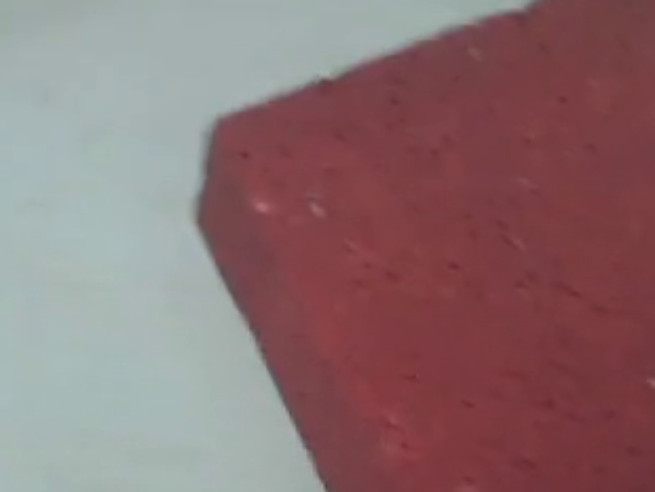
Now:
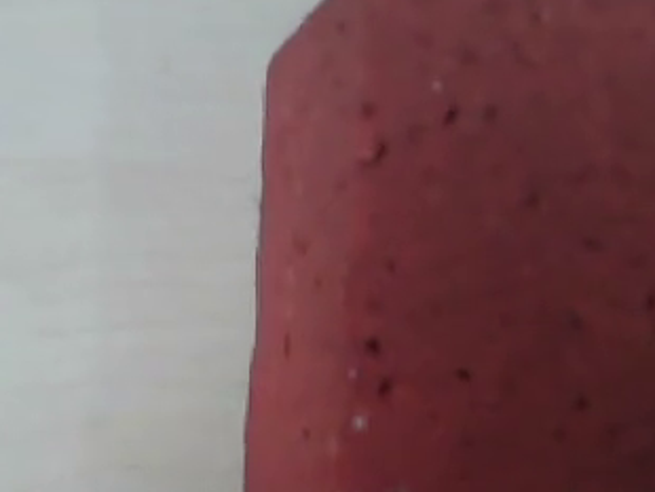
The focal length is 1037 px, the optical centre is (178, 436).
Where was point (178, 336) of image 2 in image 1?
out of view
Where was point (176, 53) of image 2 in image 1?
[200, 383]
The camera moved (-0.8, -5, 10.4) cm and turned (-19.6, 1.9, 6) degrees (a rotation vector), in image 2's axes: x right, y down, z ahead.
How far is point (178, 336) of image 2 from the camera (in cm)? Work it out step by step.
Same point in image 1: out of view, so can't triangulate
Estimated depth ≈ 14.4 cm
